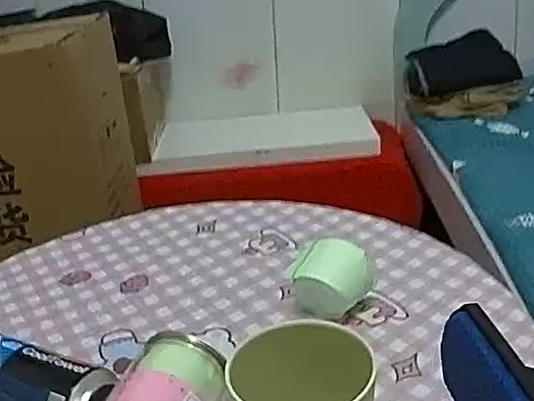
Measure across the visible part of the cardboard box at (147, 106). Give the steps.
Real size ≈ 26.6 cm
Endpoints: (144, 62), (152, 156)
Size in pixels = √((152 − 144)² + (156 − 62)²) = 94 px
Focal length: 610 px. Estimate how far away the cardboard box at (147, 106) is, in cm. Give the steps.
Depth = focal length × real size ÷ size in pixels = 610 × 26.6 ÷ 94 = 172.6 cm
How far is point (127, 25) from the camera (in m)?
1.644
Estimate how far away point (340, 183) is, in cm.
160.0
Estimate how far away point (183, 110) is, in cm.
196.1
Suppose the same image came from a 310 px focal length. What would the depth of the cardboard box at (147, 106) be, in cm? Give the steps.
Depth = focal length × real size ÷ size in pixels = 310 × 26.6 ÷ 94 = 87.7 cm
